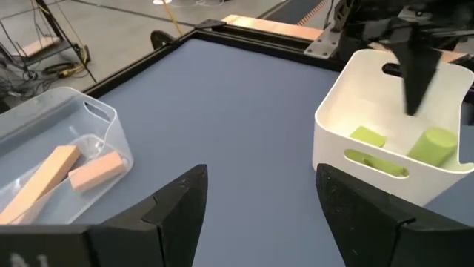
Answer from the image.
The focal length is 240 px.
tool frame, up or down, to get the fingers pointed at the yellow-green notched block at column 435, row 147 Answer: To aim directly at the yellow-green notched block at column 435, row 147, the end effector must shift, in its own frame, down.
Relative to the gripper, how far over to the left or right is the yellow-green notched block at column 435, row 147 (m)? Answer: Compared with the fingertips, the yellow-green notched block at column 435, row 147 sits off to the side by 0.182 metres right.
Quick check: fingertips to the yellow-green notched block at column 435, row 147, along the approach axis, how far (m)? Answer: Along the tool axis, the yellow-green notched block at column 435, row 147 sits beyond the tool tip by 0.120 metres.
